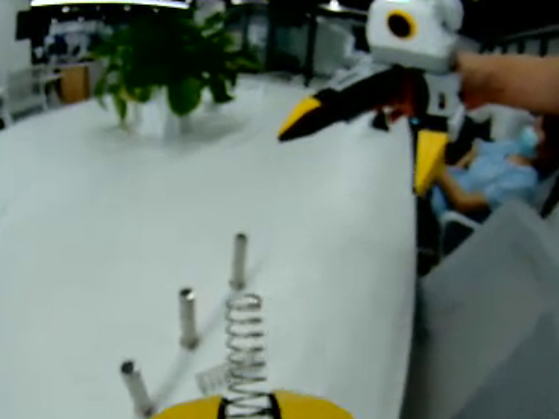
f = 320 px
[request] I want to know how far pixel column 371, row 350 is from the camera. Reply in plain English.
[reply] Pixel column 371, row 350 appears at a camera distance of 261 mm.
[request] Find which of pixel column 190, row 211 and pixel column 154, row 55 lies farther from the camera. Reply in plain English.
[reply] Of pixel column 190, row 211 and pixel column 154, row 55, the more remote from the camera is pixel column 154, row 55.
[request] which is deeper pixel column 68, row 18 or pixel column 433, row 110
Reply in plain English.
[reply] Looking at pixel column 68, row 18 and pixel column 433, row 110, the one further back is pixel column 68, row 18.
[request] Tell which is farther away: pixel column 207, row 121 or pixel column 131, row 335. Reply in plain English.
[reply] Checking pixel column 207, row 121 against pixel column 131, row 335, the farther from the camera turns out to be pixel column 207, row 121.
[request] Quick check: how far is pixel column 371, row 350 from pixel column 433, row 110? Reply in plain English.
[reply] Pixel column 371, row 350 and pixel column 433, row 110 are 211 mm apart.
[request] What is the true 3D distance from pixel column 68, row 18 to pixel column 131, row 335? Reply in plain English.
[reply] The direct distance between pixel column 68, row 18 and pixel column 131, row 335 works out to 6074 mm.
